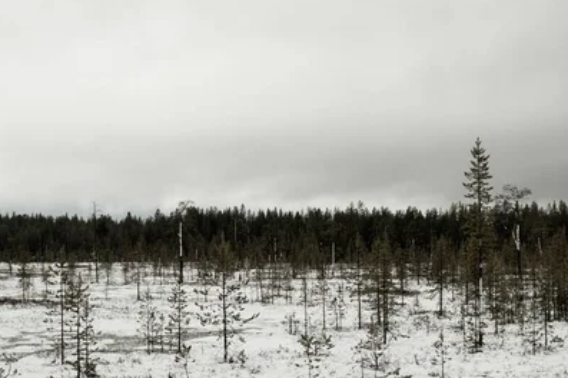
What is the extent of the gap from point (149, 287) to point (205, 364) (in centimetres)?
4931

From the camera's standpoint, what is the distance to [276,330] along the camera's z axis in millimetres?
39915

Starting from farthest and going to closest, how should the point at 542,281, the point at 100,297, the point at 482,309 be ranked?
the point at 100,297
the point at 482,309
the point at 542,281

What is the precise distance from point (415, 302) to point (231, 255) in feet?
91.8

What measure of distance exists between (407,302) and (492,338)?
22229 mm

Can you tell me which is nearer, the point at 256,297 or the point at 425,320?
the point at 425,320

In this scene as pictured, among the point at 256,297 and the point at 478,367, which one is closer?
the point at 478,367

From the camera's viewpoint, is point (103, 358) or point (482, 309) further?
point (482, 309)

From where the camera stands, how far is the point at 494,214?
116 feet

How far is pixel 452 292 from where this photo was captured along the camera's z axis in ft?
198

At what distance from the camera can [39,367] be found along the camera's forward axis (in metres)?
25.7

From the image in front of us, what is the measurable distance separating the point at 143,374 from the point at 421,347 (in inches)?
656

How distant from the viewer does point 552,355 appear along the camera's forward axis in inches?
1089

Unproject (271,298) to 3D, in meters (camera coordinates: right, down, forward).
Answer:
(-1.57, 12.95, 60.14)

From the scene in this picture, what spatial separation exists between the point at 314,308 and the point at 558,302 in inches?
859

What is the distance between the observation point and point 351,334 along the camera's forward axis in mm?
36950

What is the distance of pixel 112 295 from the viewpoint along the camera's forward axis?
63931 millimetres

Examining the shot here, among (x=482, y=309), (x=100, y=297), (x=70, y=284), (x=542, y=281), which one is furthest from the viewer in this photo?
(x=100, y=297)

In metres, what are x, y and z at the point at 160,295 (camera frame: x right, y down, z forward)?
(-15.59, 13.56, 63.92)

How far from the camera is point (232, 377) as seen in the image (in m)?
23.2

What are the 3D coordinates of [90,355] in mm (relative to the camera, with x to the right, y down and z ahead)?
(-11220, 9716, 29066)

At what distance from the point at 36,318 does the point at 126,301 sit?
1407cm

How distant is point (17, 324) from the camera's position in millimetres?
42196
